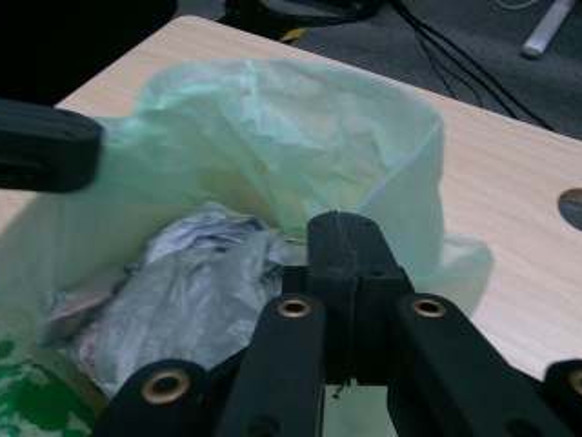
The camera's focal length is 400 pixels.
Could you estimate how far the surface at 310,88 is from the camera? Measure in inches. A rough figure will do. Tell me briefly. Answer: The depth at the surface at 310,88 is 7 inches.
What distance is there between the surface at 475,124 and the surface at 191,217? Measure in inches. A rough figure will do. Answer in a sentence. Answer: Taking depth into account, the surface at 475,124 and the surface at 191,217 are 13 inches apart.
Say which is more distant from the camera: the surface at 475,124 or the surface at 379,377. Answer in a sentence. Answer: Of the pair the surface at 475,124 and the surface at 379,377, the one farther out is the surface at 475,124.
